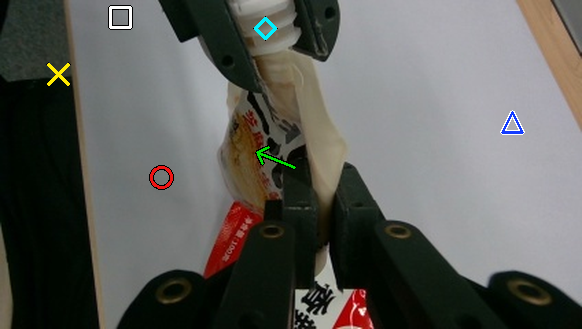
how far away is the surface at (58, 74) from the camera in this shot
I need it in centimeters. 89
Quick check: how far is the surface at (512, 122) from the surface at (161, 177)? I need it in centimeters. 36
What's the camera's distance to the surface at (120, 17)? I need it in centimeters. 28
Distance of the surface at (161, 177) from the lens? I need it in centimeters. 25
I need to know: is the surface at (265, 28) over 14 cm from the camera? No.
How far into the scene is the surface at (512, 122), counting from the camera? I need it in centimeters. 32
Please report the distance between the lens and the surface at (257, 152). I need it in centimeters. 14
